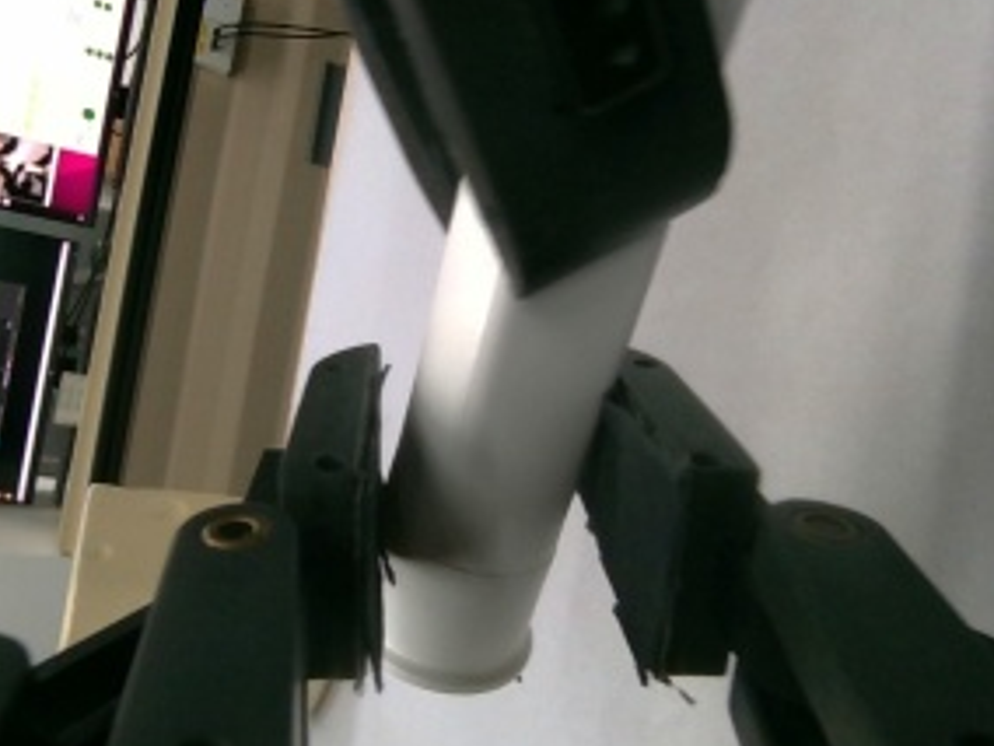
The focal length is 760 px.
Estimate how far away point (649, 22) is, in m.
0.064
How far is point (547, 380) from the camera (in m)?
0.089
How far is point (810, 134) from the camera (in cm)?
14.7
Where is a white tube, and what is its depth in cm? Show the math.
Position in the image: (519, 365)
Endpoints: (408, 423), (574, 465)
Size in pixels = √((574 − 408)² + (465 − 423)²) = 171 px
True size ≈ 2.1 cm
Depth = focal length × true size ÷ size in pixels = 760 × 2.1 ÷ 171 = 9.3 cm
